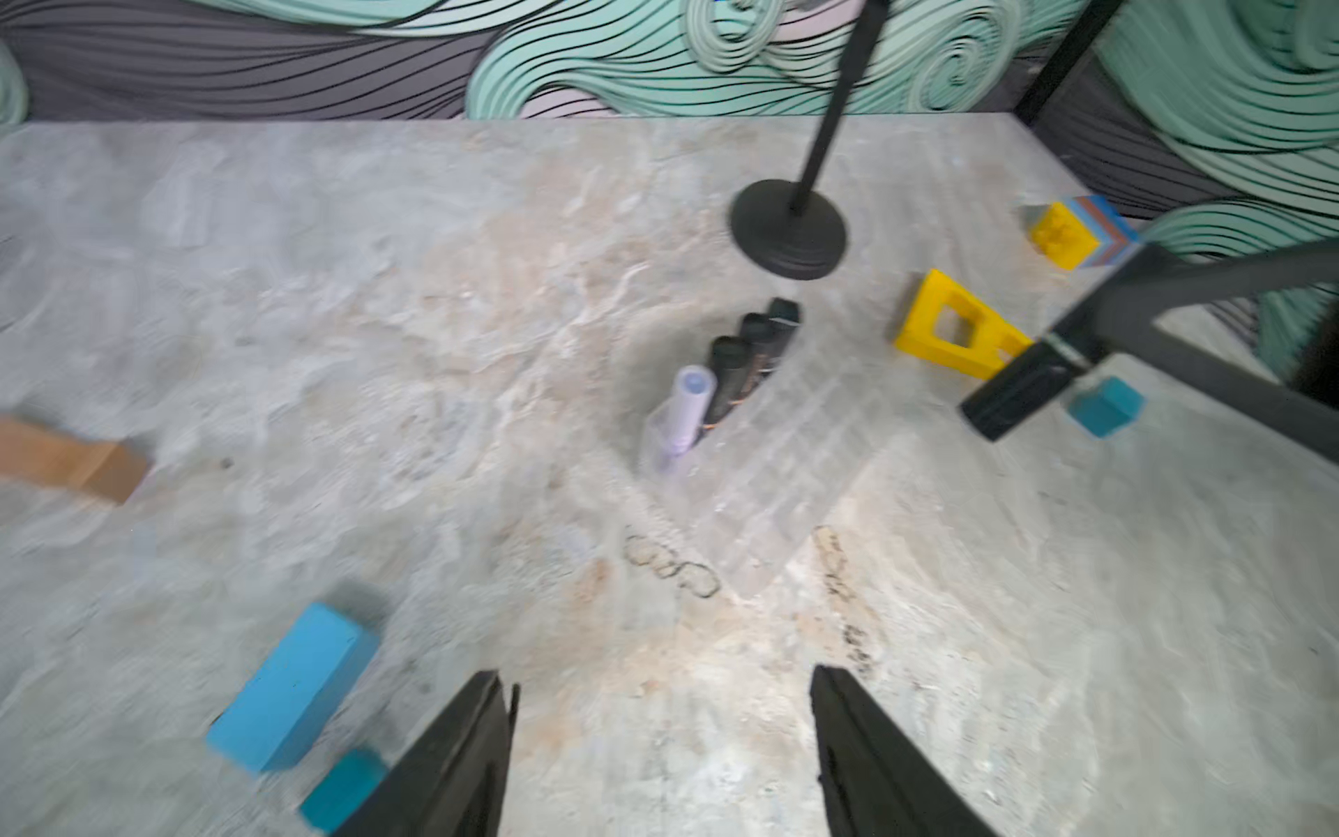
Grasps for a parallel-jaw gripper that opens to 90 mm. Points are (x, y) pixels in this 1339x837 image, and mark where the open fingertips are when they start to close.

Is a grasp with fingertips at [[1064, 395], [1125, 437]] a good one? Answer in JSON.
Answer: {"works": true}

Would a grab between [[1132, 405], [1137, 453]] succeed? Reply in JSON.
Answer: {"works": false, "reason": "misses"}

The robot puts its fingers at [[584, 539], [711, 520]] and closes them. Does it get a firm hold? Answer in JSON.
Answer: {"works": false, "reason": "misses"}

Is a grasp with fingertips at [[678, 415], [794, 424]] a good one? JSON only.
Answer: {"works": false, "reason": "finger_hits_object"}

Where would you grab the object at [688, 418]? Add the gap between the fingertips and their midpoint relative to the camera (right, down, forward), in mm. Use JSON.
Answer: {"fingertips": [[635, 446], [723, 391]], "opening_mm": 57, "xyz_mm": [10, -4, 235]}

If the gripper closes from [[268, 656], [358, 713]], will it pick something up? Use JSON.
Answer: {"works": true}

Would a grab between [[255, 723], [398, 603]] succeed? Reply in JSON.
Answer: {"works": false, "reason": "finger_hits_object"}

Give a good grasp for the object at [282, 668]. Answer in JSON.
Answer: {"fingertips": [[239, 782], [374, 602]]}

